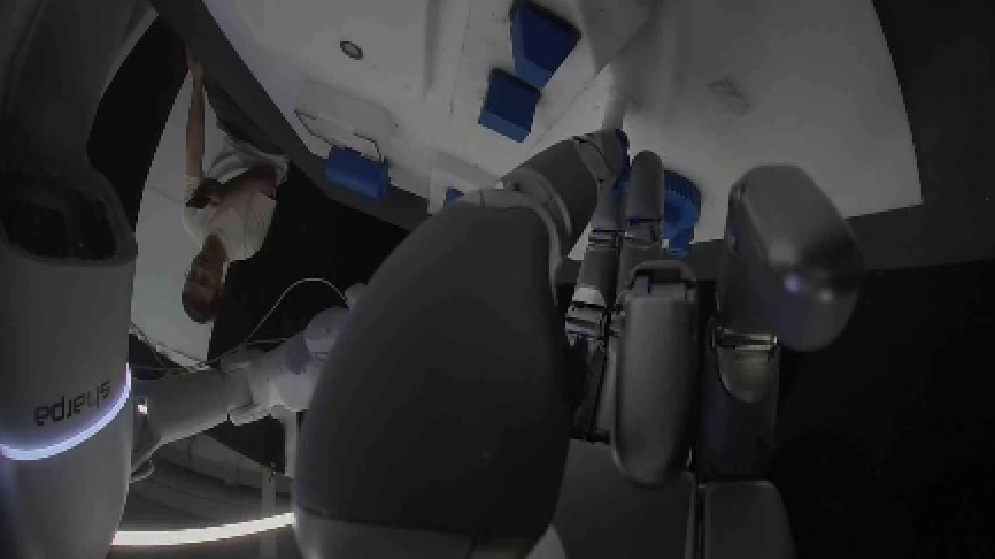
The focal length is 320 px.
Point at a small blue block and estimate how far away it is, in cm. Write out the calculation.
Location: (543, 40)
Endpoints: (516, 72), (550, 15)
Span in the image = √((550 - 516)² + (72 - 15)²) = 66 px
Real span ≈ 2.0 cm
Depth = focal length · real span / span in the image = 320 · 2.0 / 66 = 9.7 cm
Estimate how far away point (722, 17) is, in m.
0.08
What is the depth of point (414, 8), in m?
0.10
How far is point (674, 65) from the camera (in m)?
0.10
